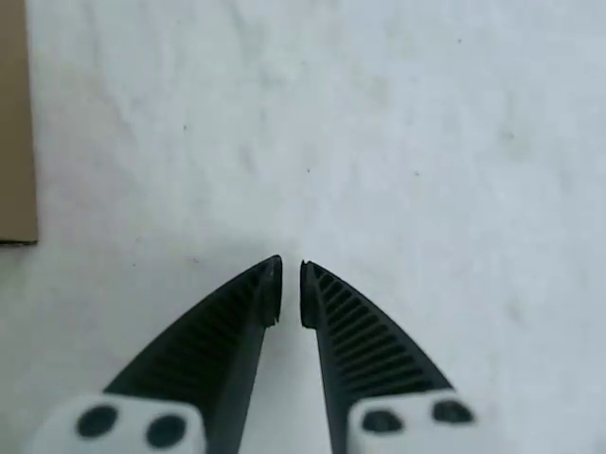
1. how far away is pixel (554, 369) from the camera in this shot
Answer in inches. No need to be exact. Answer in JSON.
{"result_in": 7}
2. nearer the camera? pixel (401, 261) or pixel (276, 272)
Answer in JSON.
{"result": "pixel (276, 272)"}
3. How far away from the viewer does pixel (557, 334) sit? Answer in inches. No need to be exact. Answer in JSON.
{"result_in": 7}
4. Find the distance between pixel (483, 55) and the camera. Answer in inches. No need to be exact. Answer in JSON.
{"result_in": 7}
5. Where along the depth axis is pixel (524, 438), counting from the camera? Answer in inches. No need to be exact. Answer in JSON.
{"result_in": 7}
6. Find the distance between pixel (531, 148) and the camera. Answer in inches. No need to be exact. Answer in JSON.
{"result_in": 7}
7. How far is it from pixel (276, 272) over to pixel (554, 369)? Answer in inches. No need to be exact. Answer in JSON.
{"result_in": 5}
